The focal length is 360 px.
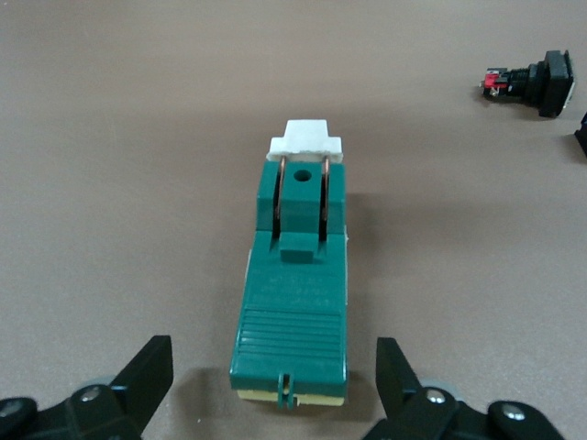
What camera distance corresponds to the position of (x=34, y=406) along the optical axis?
100 mm

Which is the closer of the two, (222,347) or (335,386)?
(335,386)

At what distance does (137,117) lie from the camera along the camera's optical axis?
0.298 meters

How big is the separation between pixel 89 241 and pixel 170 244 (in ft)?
0.161

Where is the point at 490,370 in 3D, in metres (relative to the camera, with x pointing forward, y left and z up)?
(0.155, -0.085, -0.065)

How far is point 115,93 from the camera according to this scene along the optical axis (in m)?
0.326

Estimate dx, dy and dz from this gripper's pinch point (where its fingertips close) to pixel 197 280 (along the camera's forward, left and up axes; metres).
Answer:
(0.025, 0.042, 0.032)

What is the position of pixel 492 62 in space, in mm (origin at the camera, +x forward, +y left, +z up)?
(354, -196, 162)

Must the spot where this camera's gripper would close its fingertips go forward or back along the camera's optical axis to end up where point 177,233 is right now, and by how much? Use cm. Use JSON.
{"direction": "forward", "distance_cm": 4.8}

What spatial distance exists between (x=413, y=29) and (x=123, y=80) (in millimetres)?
325

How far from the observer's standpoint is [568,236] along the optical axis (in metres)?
0.205

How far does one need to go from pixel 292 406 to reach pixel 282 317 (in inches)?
1.28

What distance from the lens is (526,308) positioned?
0.175m

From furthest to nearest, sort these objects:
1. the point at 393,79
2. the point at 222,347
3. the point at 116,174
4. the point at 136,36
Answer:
the point at 136,36, the point at 393,79, the point at 116,174, the point at 222,347

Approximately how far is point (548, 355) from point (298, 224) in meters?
0.128

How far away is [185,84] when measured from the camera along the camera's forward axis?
334 mm

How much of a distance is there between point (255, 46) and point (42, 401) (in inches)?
14.43

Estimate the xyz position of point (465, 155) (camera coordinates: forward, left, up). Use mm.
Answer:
(257, -123, 50)

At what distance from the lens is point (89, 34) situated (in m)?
0.421

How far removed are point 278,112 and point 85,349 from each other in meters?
0.220

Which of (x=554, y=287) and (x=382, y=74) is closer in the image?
(x=554, y=287)

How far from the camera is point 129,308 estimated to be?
179 mm

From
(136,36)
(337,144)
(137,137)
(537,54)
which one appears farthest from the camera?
(136,36)

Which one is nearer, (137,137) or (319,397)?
(319,397)

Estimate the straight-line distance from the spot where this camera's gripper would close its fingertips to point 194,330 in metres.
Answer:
0.041

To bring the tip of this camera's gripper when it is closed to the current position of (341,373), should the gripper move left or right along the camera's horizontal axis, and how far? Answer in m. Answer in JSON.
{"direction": "right", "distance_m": 0.027}

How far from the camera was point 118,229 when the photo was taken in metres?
0.215
